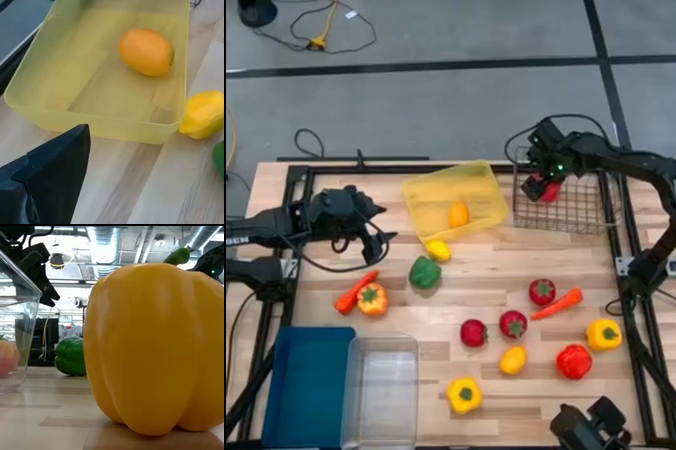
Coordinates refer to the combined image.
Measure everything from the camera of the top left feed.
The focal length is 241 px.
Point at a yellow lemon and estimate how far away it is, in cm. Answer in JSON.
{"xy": [204, 113], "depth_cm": 25.7}
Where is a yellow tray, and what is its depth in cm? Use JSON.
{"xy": [100, 55], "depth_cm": 36.2}
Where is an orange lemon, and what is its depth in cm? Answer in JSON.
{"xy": [146, 52], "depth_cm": 29.9}
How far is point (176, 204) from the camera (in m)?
0.247
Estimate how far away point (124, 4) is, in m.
0.410
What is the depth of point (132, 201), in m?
0.250
